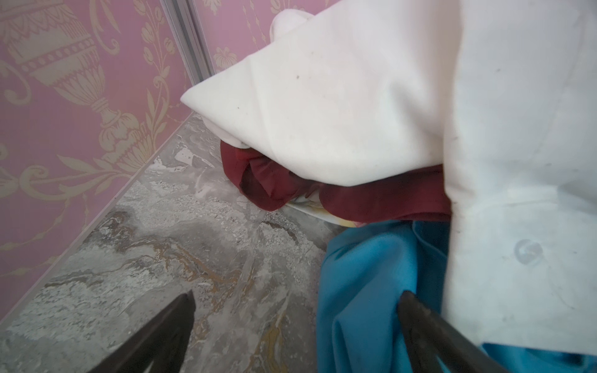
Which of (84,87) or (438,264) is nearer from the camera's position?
(438,264)

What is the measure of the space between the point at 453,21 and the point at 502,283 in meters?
0.110

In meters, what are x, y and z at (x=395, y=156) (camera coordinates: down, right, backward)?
(-0.012, 0.047, -0.100)

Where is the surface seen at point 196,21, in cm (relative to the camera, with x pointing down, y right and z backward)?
(-27.1, -18.0, -37.6)

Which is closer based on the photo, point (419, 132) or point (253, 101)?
point (419, 132)

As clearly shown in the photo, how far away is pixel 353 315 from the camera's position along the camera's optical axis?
0.346 feet

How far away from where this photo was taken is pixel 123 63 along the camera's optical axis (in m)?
0.288

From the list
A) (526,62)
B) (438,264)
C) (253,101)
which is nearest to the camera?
(526,62)

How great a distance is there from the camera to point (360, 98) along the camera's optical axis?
0.335ft

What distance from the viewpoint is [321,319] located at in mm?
122

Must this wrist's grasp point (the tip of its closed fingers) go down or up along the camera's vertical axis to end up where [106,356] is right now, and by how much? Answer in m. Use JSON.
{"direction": "down", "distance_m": 0.053}

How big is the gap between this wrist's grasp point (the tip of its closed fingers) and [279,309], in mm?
62

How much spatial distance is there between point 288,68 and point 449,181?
101 millimetres

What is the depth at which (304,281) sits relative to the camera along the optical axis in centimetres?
15.8

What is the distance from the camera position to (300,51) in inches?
4.81

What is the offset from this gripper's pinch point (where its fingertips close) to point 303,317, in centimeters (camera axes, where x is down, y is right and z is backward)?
(3.4, 0.6, -4.9)

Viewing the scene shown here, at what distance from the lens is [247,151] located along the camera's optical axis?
0.158 metres

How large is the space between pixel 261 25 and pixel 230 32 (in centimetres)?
6.1

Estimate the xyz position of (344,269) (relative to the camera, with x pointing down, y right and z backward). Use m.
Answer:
(0.048, 0.029, -0.126)

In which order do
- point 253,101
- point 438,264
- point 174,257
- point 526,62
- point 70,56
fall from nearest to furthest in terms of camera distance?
point 526,62 < point 438,264 < point 253,101 < point 174,257 < point 70,56

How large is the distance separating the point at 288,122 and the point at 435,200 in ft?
0.276

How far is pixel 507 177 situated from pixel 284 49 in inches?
5.09

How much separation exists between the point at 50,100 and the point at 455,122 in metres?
0.351

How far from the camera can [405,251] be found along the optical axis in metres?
0.111

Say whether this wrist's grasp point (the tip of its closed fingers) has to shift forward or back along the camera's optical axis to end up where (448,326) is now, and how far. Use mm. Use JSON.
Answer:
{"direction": "back", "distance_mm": 24}

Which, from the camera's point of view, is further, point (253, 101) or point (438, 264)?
point (253, 101)

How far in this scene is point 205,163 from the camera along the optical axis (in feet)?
0.826
